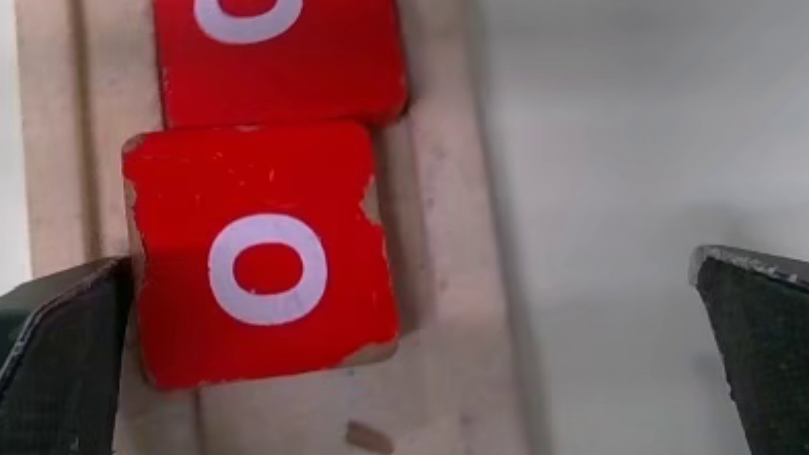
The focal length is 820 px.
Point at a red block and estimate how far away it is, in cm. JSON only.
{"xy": [274, 3], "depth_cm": 11.0}
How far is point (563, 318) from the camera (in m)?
0.113
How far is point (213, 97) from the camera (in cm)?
10.7
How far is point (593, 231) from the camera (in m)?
0.116
